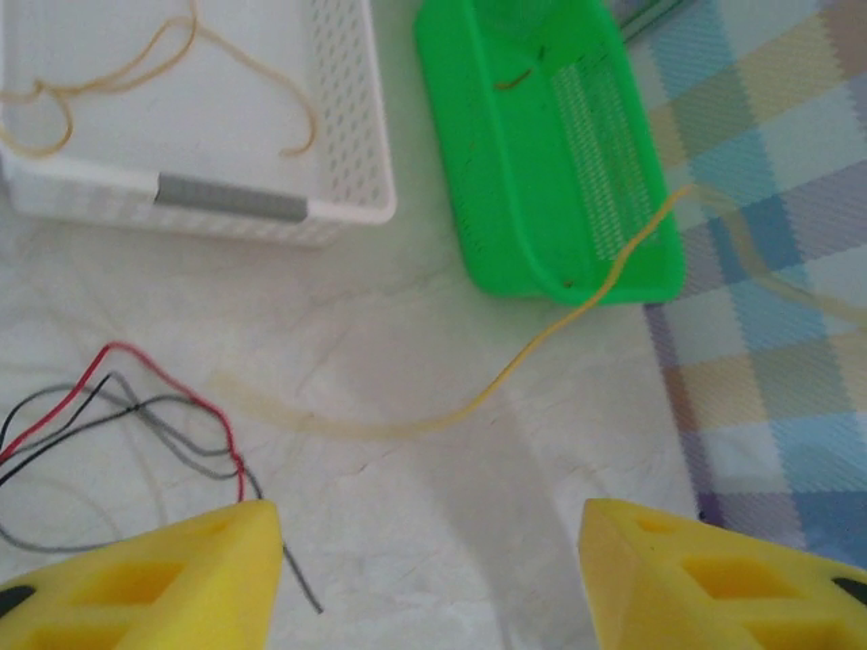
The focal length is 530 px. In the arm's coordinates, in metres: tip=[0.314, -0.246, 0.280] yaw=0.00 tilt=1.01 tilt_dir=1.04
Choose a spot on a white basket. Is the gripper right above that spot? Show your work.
White basket: pixel (176, 155)
Where the gripper would land: (122, 532)
Error right in the picture ~ -0.011 m (measured parallel to the ground, though from here the point appears right of the landing spot)
Error up in the picture ~ 0.231 m
Picture right, in the arm's axes = (cos(yaw), sin(yaw)) = (cos(0.00), sin(0.00)) = (1.000, 0.000)
Picture up, in the arm's axes = (-sin(yaw), cos(yaw)) = (0.000, 1.000)
Move = error right * picture right + error up * picture up = -0.011 * (1.000, 0.000) + 0.231 * (0.000, 1.000) = (-0.011, 0.231) m
Target = tip + move = (0.314, -0.246) + (-0.011, 0.231) = (0.303, -0.015) m
Length of the move = sqrt((-0.011)**2 + 0.231**2) = 0.231 m
Lined up (within 0.02 m)? 0.231 >= 0.02, so no
